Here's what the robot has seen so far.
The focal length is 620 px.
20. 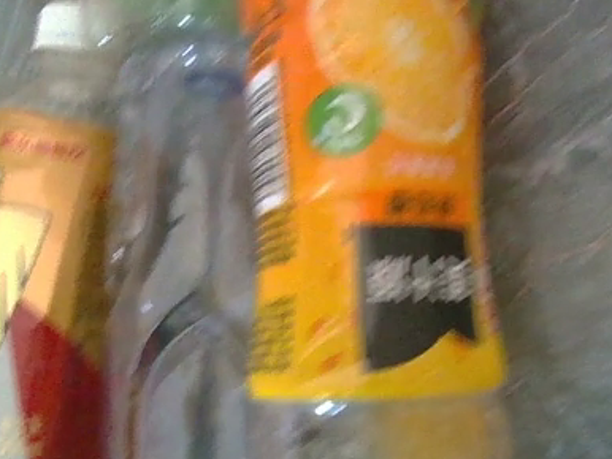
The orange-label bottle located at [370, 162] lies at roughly 131mm from the camera.
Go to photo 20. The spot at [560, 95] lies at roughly 168mm from the camera.
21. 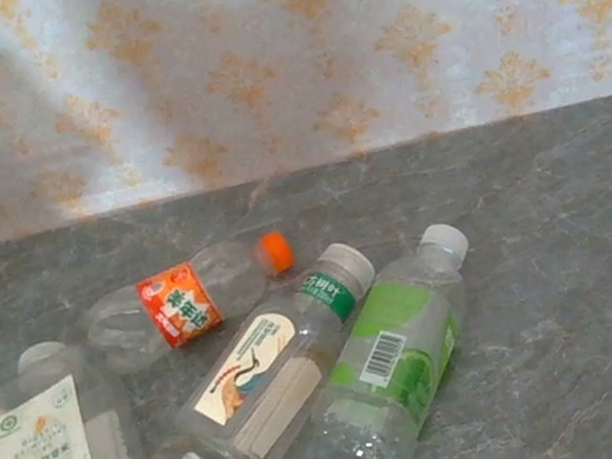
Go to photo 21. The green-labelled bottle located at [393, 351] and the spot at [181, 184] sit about 323mm from each other.
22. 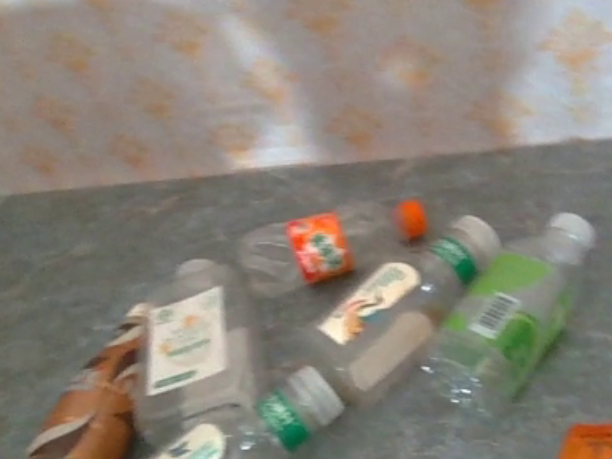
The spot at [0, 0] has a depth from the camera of 656mm.
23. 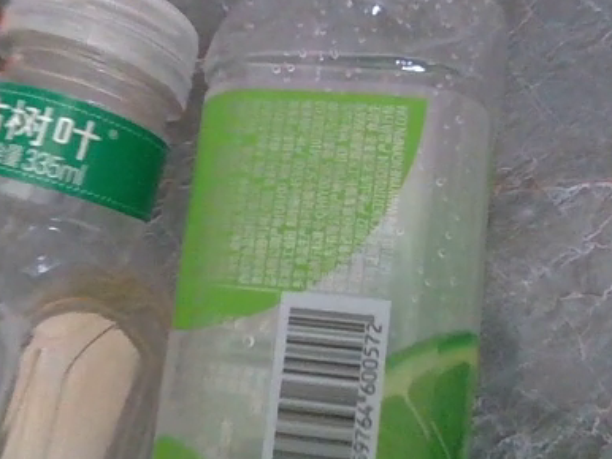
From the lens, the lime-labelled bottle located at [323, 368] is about 93mm away.
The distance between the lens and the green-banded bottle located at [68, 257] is 123mm.
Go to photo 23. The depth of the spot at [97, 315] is 125mm.
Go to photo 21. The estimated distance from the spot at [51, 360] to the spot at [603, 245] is 397mm.
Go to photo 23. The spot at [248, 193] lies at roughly 104mm from the camera.
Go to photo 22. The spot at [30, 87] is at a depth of 730mm.
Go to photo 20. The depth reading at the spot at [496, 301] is 169mm.
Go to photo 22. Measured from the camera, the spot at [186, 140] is 713mm away.
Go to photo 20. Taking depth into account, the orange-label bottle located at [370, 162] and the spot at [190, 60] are 80mm apart.
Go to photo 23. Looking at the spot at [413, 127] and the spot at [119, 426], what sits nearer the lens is the spot at [413, 127].
